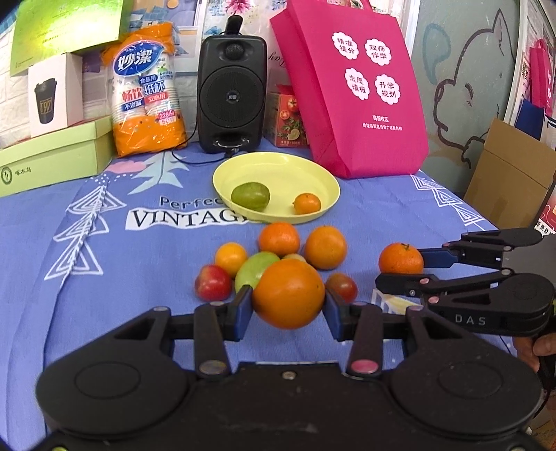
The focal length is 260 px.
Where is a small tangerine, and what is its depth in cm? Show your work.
Position in the image: (307, 204)
Opposite edges: (293, 205), (320, 200)
Size in pixels = √((320 − 293)² + (205 − 200)²) = 27 px
True size ≈ 3.4 cm
Distance from the camera = focal length × true size / size in pixels = 260 × 3.4 / 27 = 32.7 cm
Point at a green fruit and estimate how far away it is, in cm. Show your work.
Position in the image: (250, 196)
Opposite edges: (233, 189), (269, 201)
Size in pixels = √((269 − 233)² + (201 − 189)²) = 38 px
True size ≈ 4.7 cm
Distance from the camera = focal length × true size / size in pixels = 260 × 4.7 / 38 = 32.2 cm
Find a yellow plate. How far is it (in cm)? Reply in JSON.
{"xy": [313, 173], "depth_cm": 42.3}
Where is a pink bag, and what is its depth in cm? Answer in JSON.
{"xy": [351, 87], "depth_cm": 43.0}
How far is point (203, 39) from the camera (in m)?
0.422
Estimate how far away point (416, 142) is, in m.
0.514
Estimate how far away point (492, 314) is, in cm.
10.5
